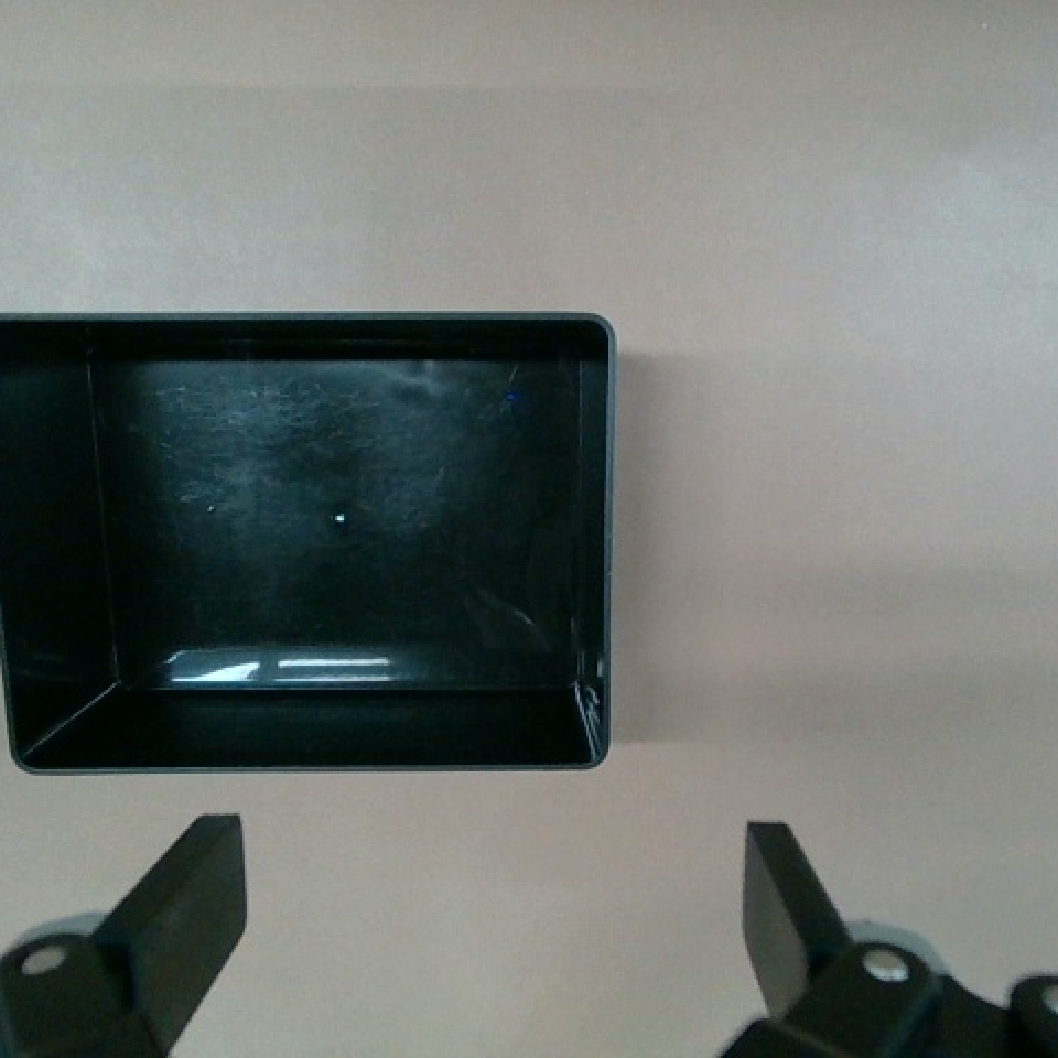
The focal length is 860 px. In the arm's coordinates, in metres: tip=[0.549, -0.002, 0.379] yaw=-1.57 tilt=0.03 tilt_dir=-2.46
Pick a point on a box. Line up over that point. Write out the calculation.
Box: pixel (296, 541)
Where the gripper would land: (523, 542)
Gap right in the picture ≈ -0.142 m
Gap up in the picture ≈ 0.003 m
Picture right, in the arm's axes = (cos(yaw), sin(yaw)) = (cos(-1.57), sin(-1.57)) = (0.001, -1.000)
Picture up, in the arm's axes = (-sin(yaw), cos(yaw)) = (1.000, 0.001)
Move = gap right * picture right + gap up * picture up = -0.142 * (0.001, -1.000) + 0.003 * (1.000, 0.001) = (0.003, 0.142) m
Goal = tip + move = (0.549, -0.002) + (0.003, 0.142) = (0.552, 0.140) m
Distance to move = sqrt(0.003^2 + 0.142^2) = 0.142 m
Lined up before the move (within 0.02 m)? 0.142 >= 0.02, so no
